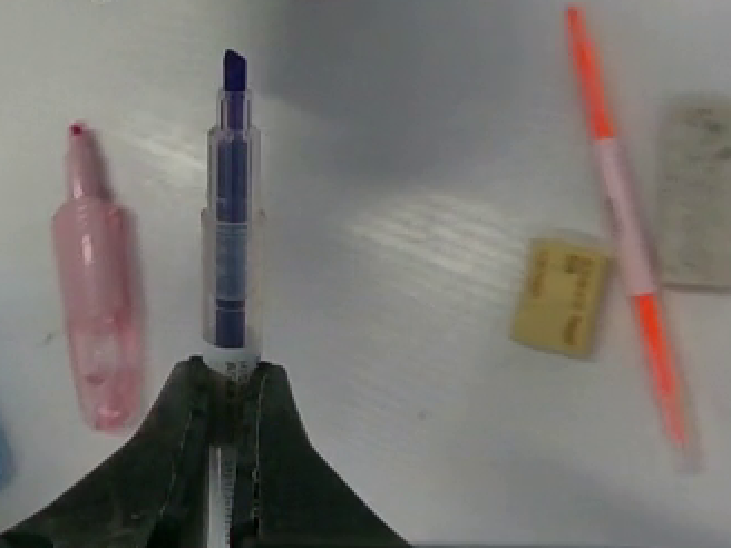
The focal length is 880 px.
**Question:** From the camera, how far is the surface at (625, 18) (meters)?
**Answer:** About 0.281 meters.

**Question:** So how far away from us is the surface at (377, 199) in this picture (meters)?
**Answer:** The depth is 0.297 meters.

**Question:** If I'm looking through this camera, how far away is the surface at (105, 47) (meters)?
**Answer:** Roughly 0.329 meters from the viewpoint.

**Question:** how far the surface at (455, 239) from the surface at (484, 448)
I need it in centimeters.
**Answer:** About 6.7 centimeters apart.

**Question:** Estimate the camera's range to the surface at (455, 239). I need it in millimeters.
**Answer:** I'd say 289 millimeters.

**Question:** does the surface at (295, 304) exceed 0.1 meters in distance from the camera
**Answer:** Yep.

